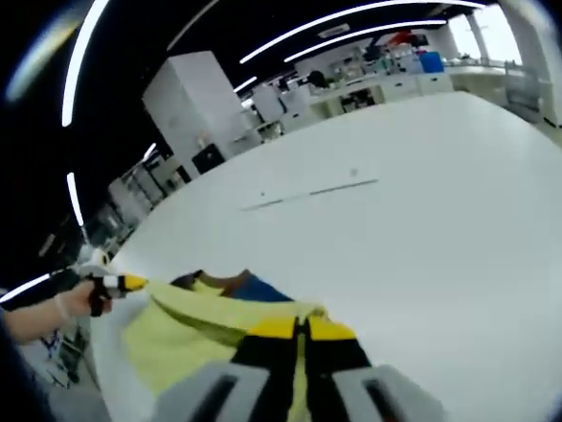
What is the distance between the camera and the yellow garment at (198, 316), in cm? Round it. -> The camera is 18 centimeters from the yellow garment at (198, 316).
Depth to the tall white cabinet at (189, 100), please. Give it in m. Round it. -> About 2.34 meters from the camera.
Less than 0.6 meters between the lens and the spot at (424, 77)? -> no
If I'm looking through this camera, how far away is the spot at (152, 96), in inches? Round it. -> It's roughly 96 inches from the lens.
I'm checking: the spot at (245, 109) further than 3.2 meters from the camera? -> no
